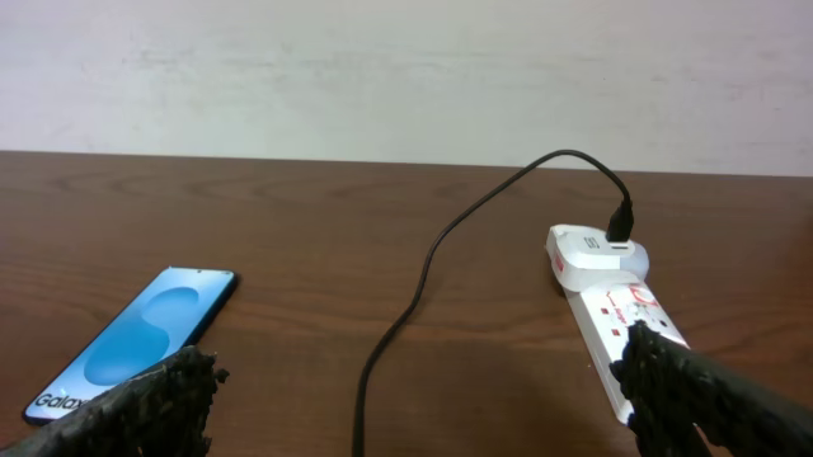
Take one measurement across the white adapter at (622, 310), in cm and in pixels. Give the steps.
True size ≈ 6.1 cm
Opposite edges: (580, 329), (653, 297)
Apparent size = √((653 - 580)² + (329 - 297)²) = 80 px
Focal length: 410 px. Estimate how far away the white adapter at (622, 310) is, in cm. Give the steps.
Depth = focal length · true size / apparent size = 410 · 6.1 / 80 = 31.3 cm
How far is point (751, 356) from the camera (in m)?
0.306
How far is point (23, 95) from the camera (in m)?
0.609
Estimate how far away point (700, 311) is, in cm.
34.6
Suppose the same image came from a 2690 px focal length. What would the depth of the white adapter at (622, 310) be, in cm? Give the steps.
Depth = focal length · true size / apparent size = 2690 · 6.1 / 80 = 205.1 cm
